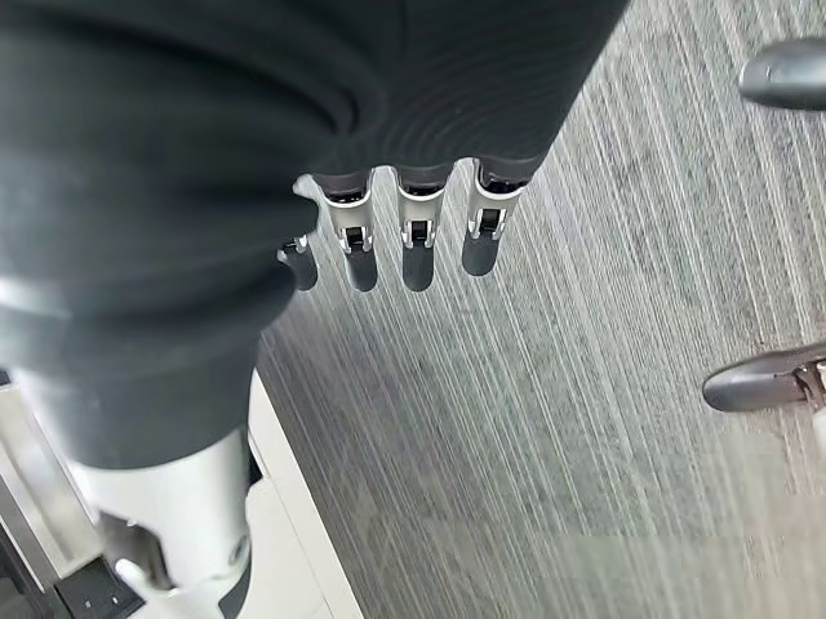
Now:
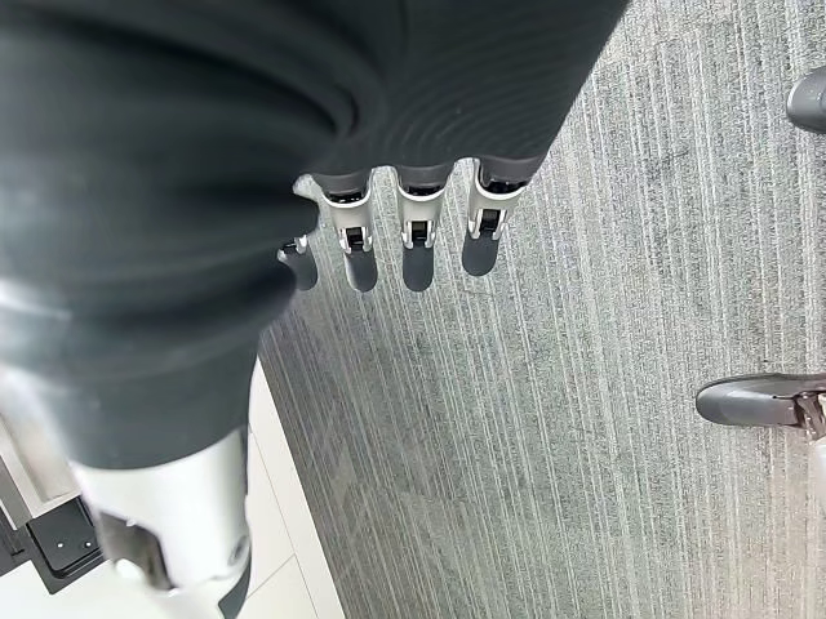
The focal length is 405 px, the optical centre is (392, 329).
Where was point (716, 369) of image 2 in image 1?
[716, 357]
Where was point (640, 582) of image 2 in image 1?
[676, 584]
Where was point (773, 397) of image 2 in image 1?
[775, 376]
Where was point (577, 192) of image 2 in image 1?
[552, 206]
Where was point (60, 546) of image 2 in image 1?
[87, 605]
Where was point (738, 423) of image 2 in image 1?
[747, 408]
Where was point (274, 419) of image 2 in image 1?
[290, 460]
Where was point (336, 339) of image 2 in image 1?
[342, 372]
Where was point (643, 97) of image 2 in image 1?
[600, 111]
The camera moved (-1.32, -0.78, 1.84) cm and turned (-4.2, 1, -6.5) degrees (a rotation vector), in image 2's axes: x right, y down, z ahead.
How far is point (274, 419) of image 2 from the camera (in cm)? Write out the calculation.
Match in image 1: (290, 460)
Lens distortion: small
Without the rotation = (290, 460) rotated by (4.2, -1, 6.5) degrees = (272, 416)
Parallax in y = 416 - 419 = -3 px, too small to triangulate
Depth by eye: about 121.3 cm
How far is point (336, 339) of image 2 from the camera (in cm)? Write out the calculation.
Match in image 1: (342, 372)
Lens distortion: small
Without the rotation = (342, 372) rotated by (4.2, -1, 6.5) degrees = (332, 336)
Parallax in x = 332 - 336 = -4 px, too small to triangulate
Depth by eye: about 109.9 cm
